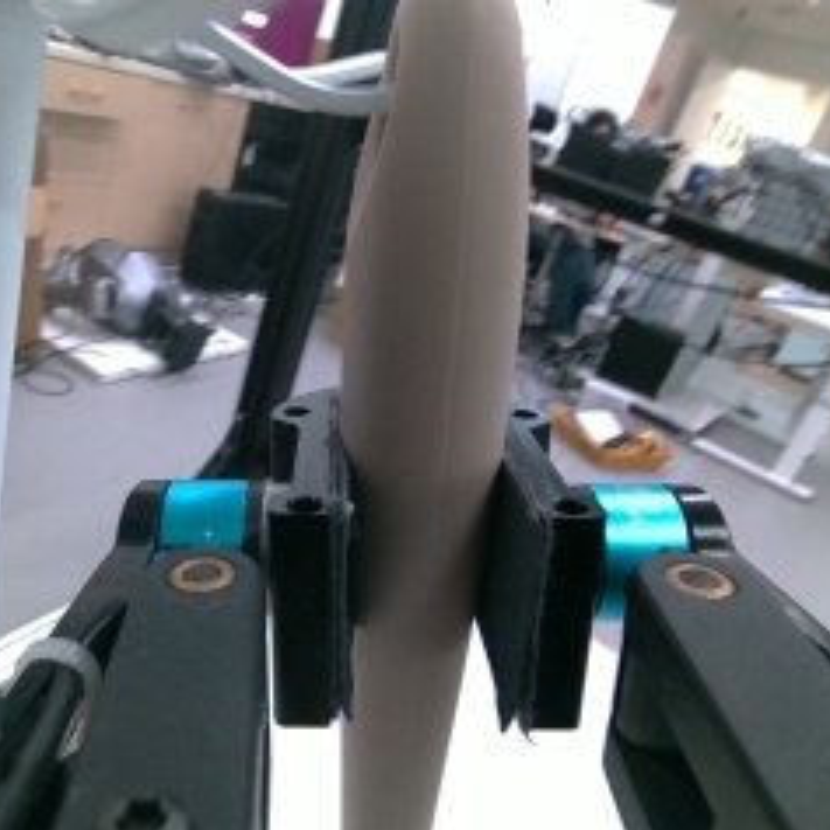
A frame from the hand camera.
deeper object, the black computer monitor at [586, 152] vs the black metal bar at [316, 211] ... The black computer monitor.
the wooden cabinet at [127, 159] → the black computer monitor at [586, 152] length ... 216.0 centimetres.
